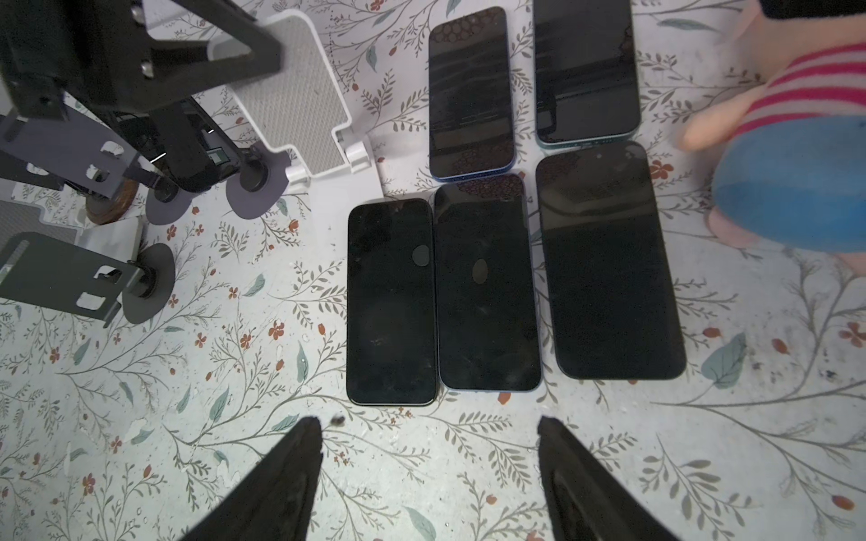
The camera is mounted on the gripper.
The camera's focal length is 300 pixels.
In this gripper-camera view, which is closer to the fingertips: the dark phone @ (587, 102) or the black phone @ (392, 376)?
The black phone
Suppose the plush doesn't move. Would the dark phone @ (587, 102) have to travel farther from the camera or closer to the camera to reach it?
Closer
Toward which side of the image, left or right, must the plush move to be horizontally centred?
Left
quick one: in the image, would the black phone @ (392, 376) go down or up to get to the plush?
Up
